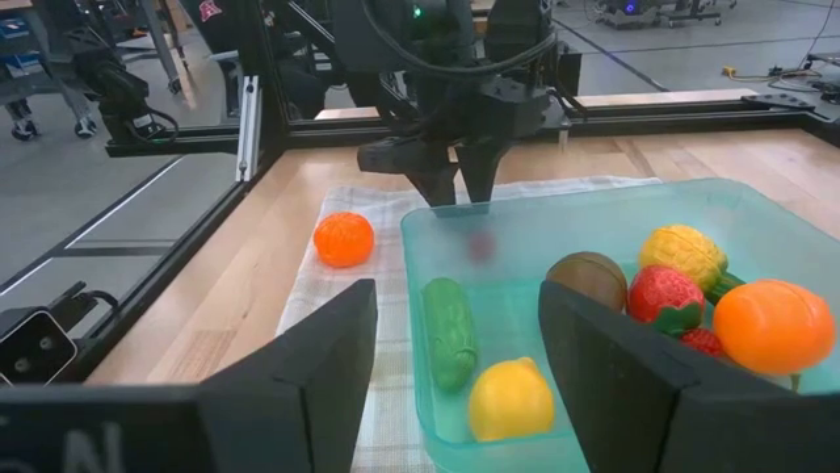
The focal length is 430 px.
- Which side of the yellow bumpy fruit at pixel (677, 248) are the gripper jaws on in the image, right or left?
- Left.
- Is the lemon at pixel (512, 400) located at a straight-line distance of at most 20 cm from the gripper's fingertips?
- Yes.
- From the camera's view, to reach the green vegetable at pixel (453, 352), which way must the yellow bumpy fruit at pixel (677, 248) travel horizontally?
- Left.
- Image-space vertical direction needed to move the green vegetable onto the orange at pixel (343, 237): up or down?
- Up.
- If the robot picked up the lemon, which way would it have to carry it in the image to reach the yellow bumpy fruit at pixel (677, 248), down or up?
- Up.
- Keeping the yellow bumpy fruit at pixel (677, 248) where it is, which way must the orange at pixel (343, 237) be moved to reach it, right or left?
- Right.
- When the lemon is moved over to the orange at pixel (343, 237), does it end up farther from the camera or closer to it?
- Farther.
